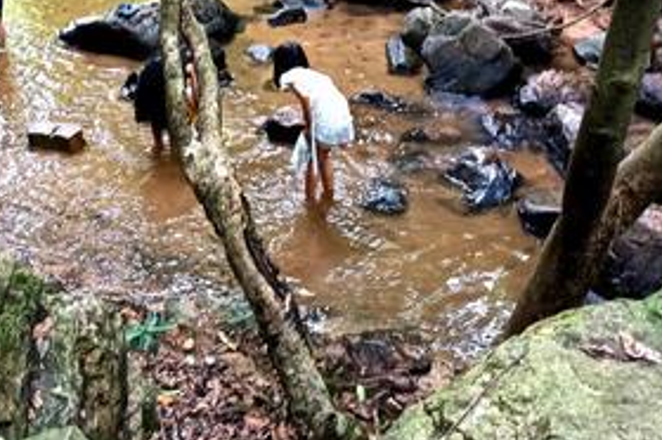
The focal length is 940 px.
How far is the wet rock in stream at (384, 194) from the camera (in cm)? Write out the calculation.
Edges: (362, 196), (408, 196)
Real size ~ 35.5 cm
Apparent size = 408 - 362 = 46 px
Distance = focal length * real size / apparent size = 940 * 35.5 / 46 = 725.4 cm
